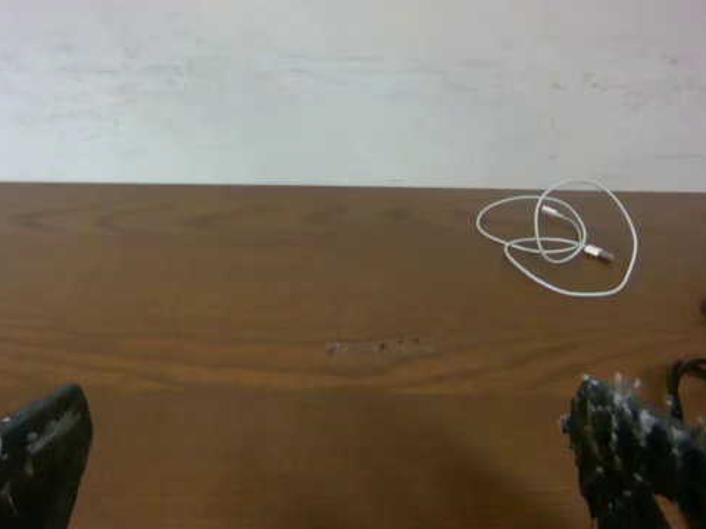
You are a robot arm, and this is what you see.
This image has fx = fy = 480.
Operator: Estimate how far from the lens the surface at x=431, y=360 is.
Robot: 35.4 centimeters
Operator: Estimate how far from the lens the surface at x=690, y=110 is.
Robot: 58.6 centimeters
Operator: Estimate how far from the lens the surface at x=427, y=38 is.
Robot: 52.9 centimeters
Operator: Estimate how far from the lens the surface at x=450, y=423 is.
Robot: 30.6 centimeters
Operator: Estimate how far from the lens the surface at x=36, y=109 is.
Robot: 54.4 centimeters
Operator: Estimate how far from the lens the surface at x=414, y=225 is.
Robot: 53.2 centimeters
